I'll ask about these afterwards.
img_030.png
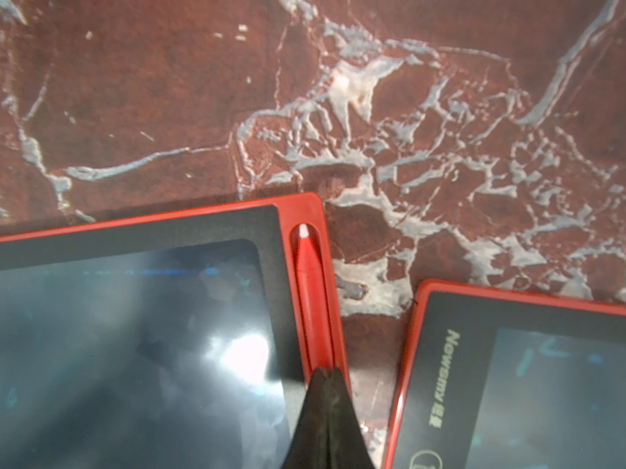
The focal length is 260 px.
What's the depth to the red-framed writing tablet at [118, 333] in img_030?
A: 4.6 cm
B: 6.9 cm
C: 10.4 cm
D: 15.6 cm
C: 10.4 cm

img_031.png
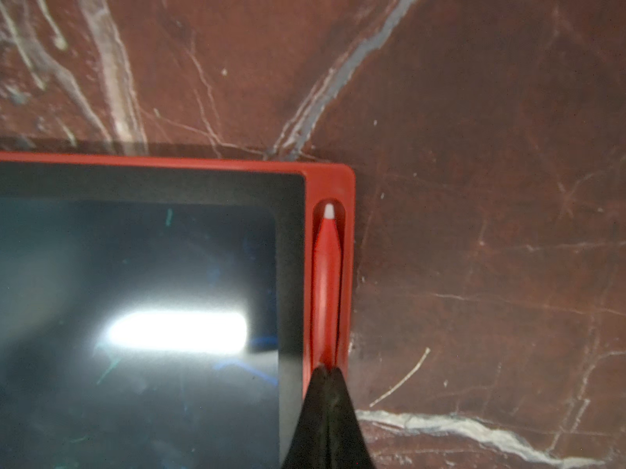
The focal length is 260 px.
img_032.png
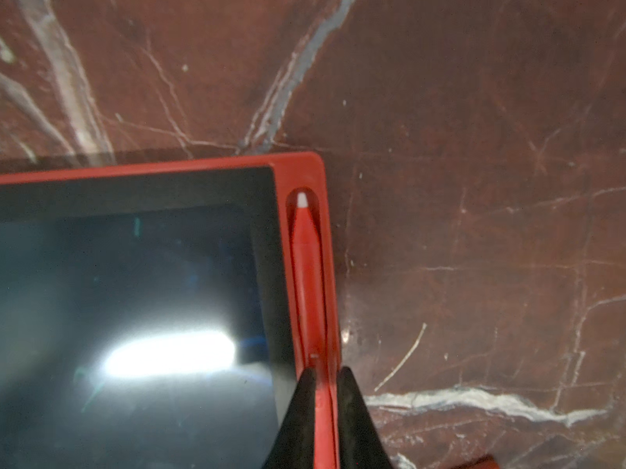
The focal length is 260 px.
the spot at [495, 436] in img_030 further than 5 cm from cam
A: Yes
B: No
A: Yes

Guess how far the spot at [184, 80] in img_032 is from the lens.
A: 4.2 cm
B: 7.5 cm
B: 7.5 cm

